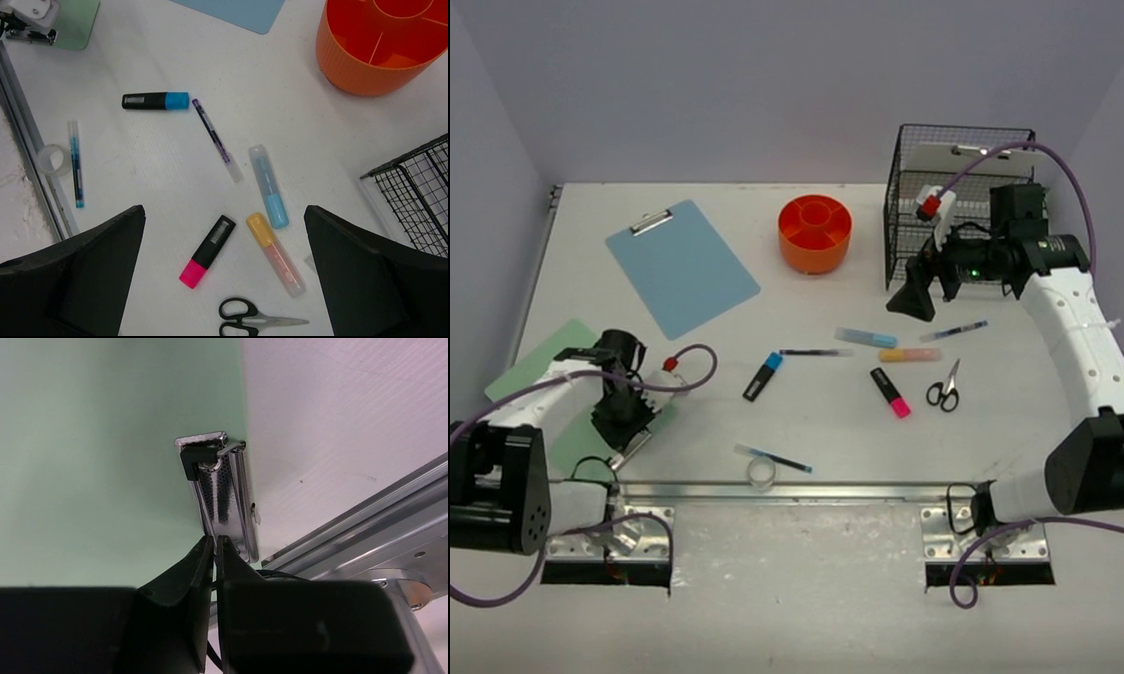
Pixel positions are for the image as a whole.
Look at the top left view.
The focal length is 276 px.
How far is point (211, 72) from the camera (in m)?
0.426
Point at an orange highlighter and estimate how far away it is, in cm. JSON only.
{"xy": [275, 253], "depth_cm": 35.9}
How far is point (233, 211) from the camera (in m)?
0.387
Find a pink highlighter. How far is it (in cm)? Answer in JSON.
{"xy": [208, 250], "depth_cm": 36.8}
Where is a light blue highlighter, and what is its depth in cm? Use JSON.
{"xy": [269, 185], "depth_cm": 37.8}
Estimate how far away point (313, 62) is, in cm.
40.8
